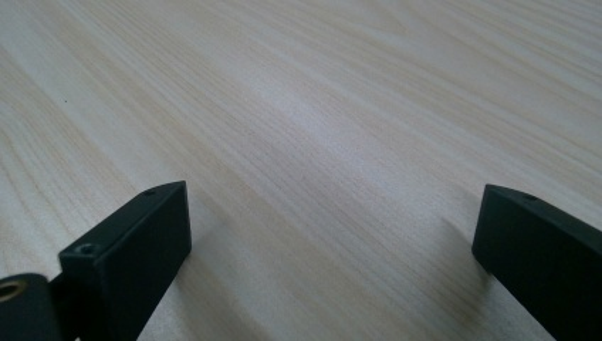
Now find how far pixel (516, 142) is from pixel (182, 166). [cm] Answer in JSON.
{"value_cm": 12.5}
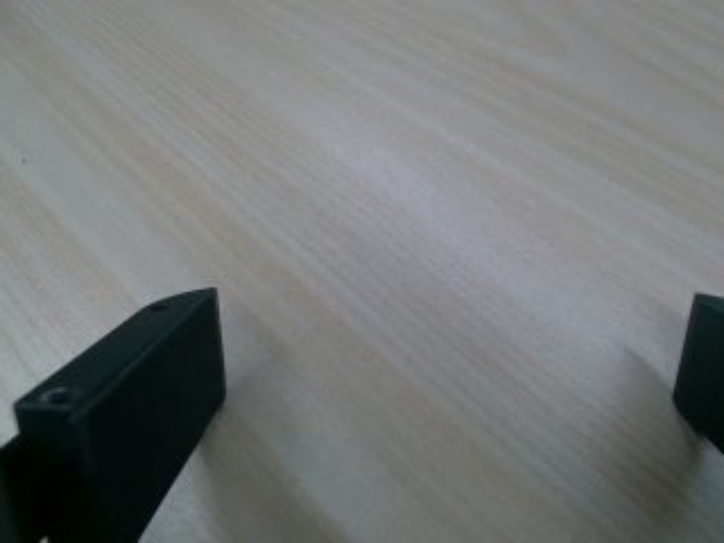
Now find how far pixel (358, 304) is from pixel (369, 127). [cm] Answer in JSON.
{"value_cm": 5.1}
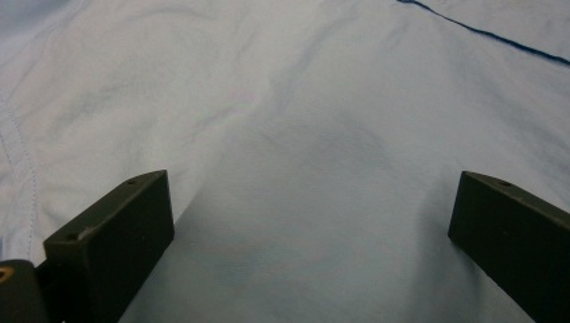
Now find how far pixel (378, 128) is from pixel (117, 290). [cm] Answer in JSON.
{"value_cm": 11.2}
